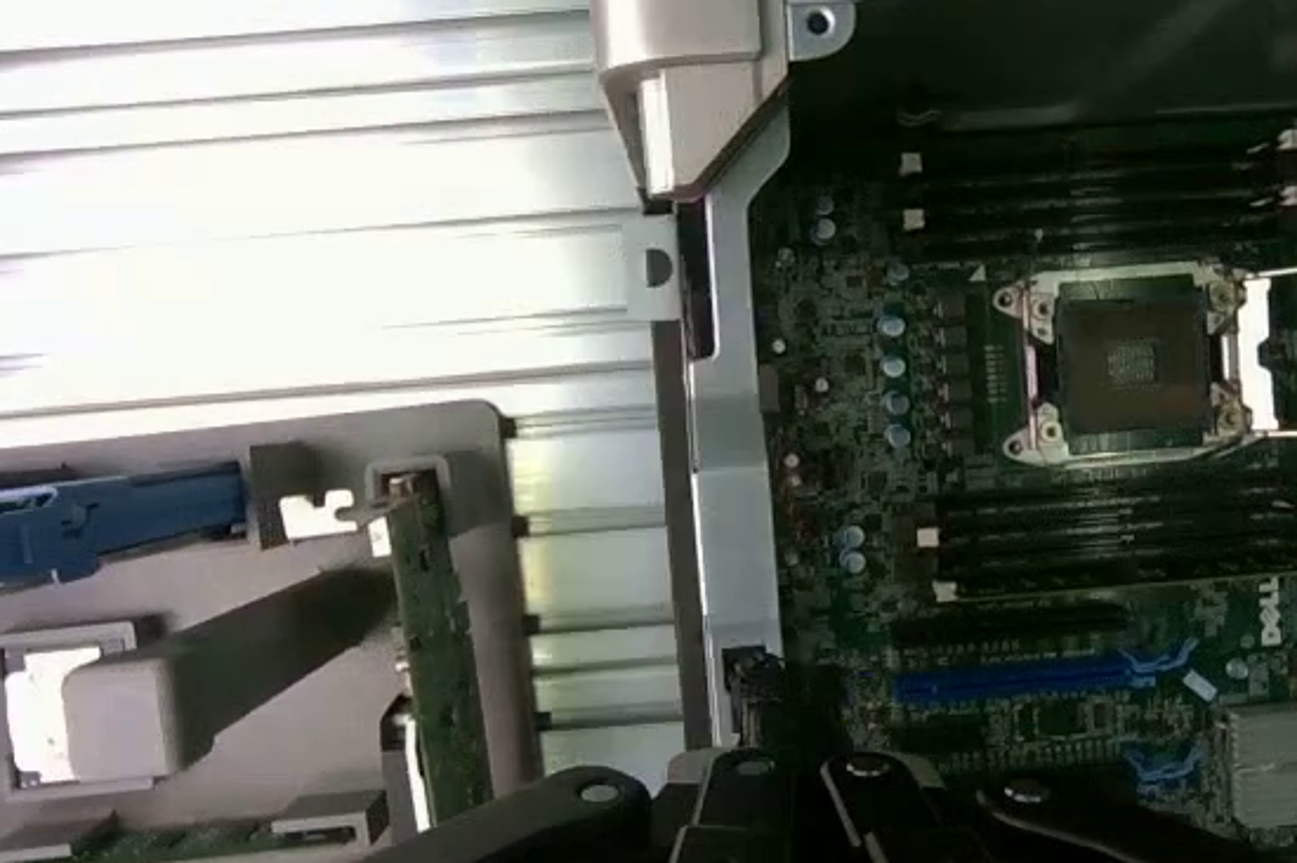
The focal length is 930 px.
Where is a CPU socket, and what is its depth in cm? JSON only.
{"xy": [1130, 347], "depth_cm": 35.3}
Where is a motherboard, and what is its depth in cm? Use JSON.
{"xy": [1126, 399], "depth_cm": 35.4}
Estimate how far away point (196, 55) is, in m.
0.364
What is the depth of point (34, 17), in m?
0.364
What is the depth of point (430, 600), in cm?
31.3
